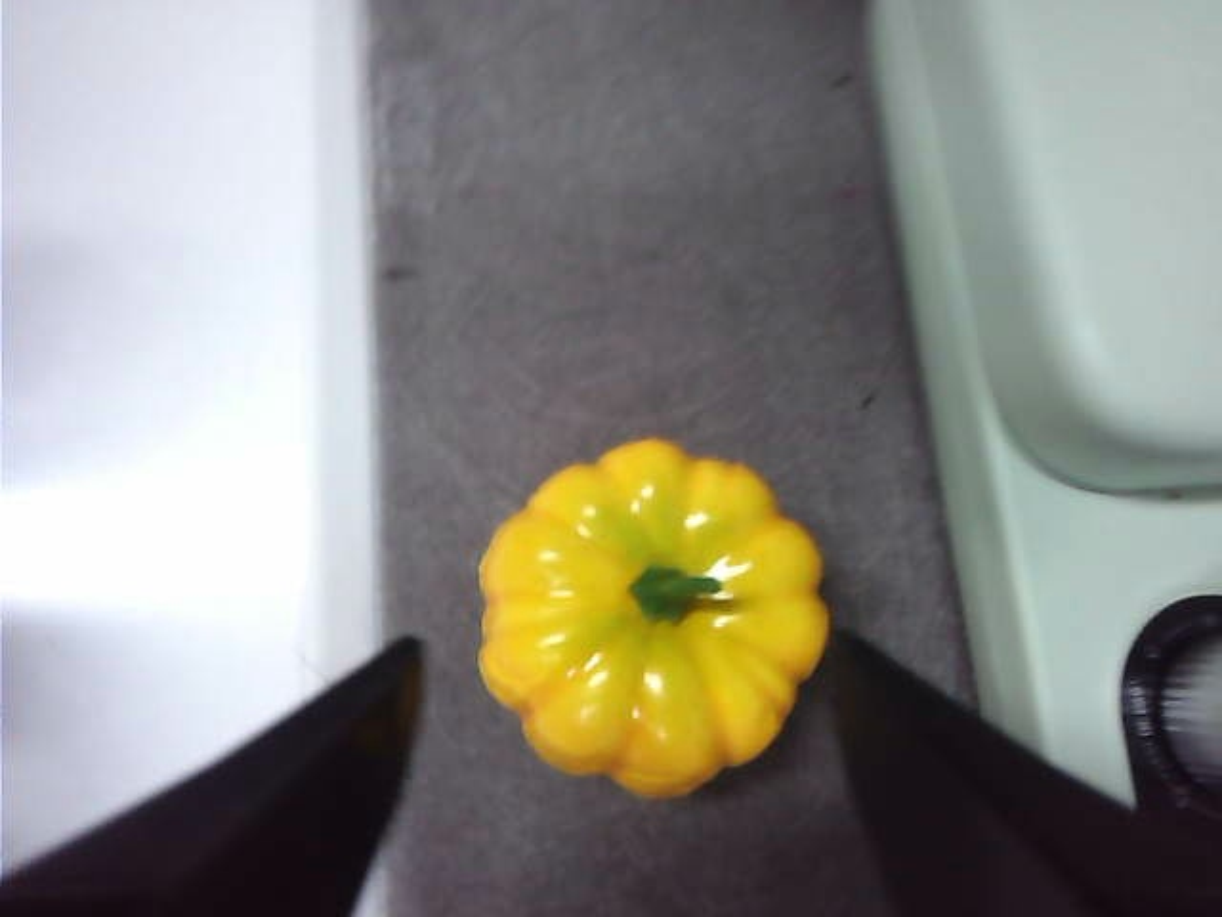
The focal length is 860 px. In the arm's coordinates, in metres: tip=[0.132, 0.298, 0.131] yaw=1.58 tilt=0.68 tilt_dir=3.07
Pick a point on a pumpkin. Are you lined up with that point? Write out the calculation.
Pumpkin: pixel (653, 612)
Going straight down, the gripper lands at: (608, 681)
Offset right in the image ≈ 0.009 m
Offset up in the image ≈ 0.014 m
Image right, in the arm's axes = (cos(yaw), sin(yaw)) = (cos(1.58), sin(1.58)) = (-0.009, 1.000)
Image up, in the arm's axes = (-sin(yaw), cos(yaw)) = (-1.000, -0.009)
Move = offset right × image right + offset up × image up = 0.009 × (-0.009, 1.000) + 0.014 × (-1.000, -0.009) = (-0.014, 0.009) m
Target = tip + move = (0.132, 0.298) + (-0.014, 0.009) = (0.118, 0.307) m
Length of the move = √((-0.014)² + 0.009²) = 0.017 m
Lined up (within 0.02 m)? 0.017 < 0.02, so yes
